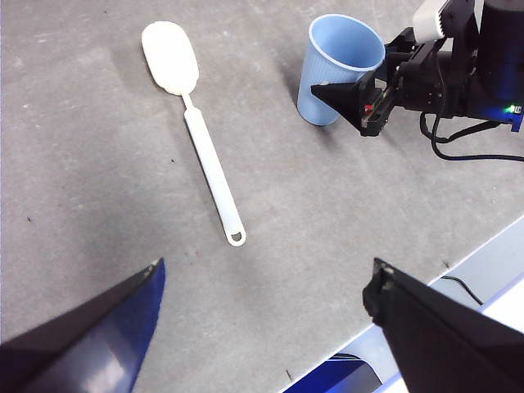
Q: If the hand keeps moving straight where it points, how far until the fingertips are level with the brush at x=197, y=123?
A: 30.1 centimetres
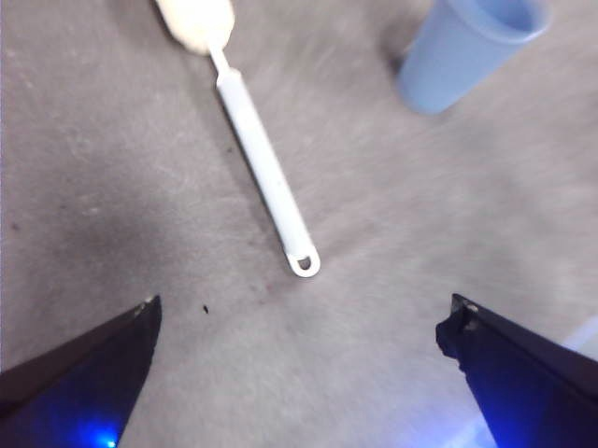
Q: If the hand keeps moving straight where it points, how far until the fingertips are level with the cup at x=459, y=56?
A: 23.4 centimetres
